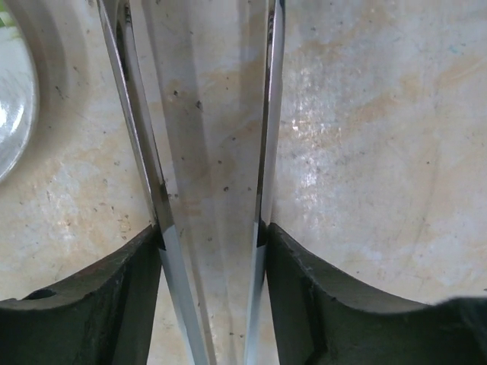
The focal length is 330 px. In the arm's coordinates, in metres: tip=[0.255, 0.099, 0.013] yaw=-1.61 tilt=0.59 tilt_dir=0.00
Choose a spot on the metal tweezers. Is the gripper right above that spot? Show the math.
Metal tweezers: pixel (171, 265)
Going straight down, the gripper lands at: (213, 228)
Offset right in the picture ≈ -0.018 m
Offset up in the picture ≈ -0.016 m
Picture right, in the arm's axes = (cos(yaw), sin(yaw)) = (cos(-1.61), sin(-1.61)) = (-0.039, -0.999)
Picture up, in the arm's axes = (-sin(yaw), cos(yaw)) = (0.999, -0.039)
Move = offset right × picture right + offset up × picture up = -0.018 × (-0.039, -0.999) + (-0.016) × (0.999, -0.039) = (-0.015, 0.019) m
Target = tip + move = (0.255, 0.099) + (-0.015, 0.019) = (0.240, 0.118) m
Length of the move = √((-0.015)² + 0.019²) = 0.024 m
Lined up (within 0.02 m)? 0.024 ≥ 0.02, so no
